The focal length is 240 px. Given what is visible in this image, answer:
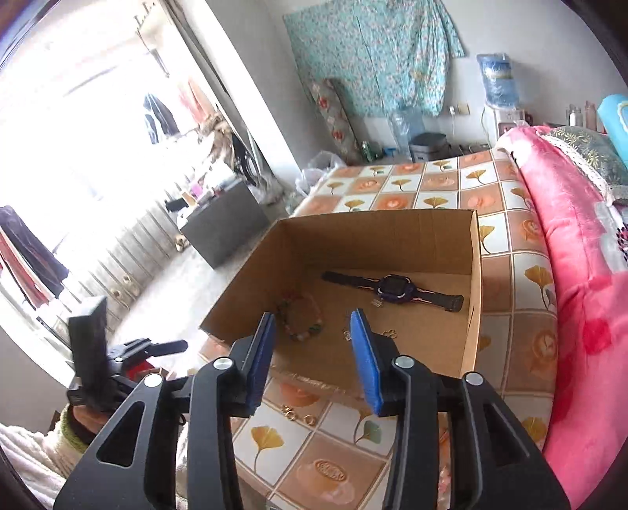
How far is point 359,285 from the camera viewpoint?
36.2cm

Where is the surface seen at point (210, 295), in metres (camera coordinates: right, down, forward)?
(-0.638, 0.232, 1.427)

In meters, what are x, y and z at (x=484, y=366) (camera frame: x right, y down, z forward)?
(0.190, 0.118, 0.196)

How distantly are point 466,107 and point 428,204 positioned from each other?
159.6cm

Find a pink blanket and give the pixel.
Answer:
(581, 275)

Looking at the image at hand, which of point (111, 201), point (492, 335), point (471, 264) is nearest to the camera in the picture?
point (492, 335)

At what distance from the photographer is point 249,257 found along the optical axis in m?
0.34

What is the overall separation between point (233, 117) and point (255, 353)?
6.452 ft

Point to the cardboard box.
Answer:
[475, 283]

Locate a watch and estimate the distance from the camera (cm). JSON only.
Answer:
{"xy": [393, 290], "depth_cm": 31.6}

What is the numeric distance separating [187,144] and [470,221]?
2825 millimetres

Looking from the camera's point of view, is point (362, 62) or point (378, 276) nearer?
point (378, 276)

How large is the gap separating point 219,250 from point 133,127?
1.71 m

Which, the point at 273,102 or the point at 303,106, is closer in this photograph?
the point at 273,102

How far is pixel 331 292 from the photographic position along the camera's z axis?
1.253ft

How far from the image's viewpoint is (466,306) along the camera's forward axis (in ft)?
0.86

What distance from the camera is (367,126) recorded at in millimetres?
1776

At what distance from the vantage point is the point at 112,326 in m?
1.70

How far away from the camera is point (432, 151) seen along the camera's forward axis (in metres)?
1.29

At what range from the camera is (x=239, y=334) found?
0.33m
